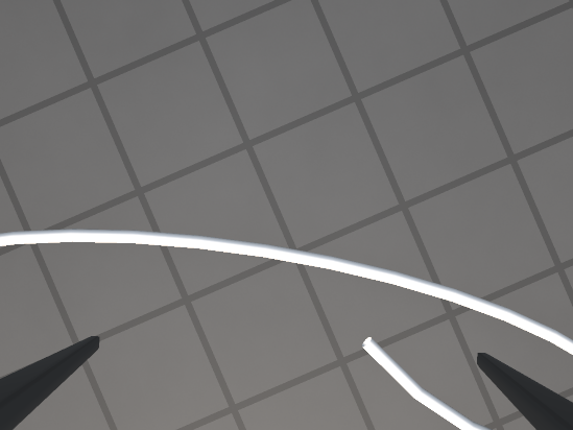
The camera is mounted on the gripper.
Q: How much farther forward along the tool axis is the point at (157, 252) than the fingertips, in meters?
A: 0.098 m
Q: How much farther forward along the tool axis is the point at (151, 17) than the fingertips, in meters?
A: 0.097 m
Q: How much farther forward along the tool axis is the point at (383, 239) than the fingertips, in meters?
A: 0.099 m
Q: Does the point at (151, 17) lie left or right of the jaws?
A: Left
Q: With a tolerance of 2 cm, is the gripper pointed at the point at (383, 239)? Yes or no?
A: No
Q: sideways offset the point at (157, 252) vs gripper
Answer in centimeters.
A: Left: 6.4 cm
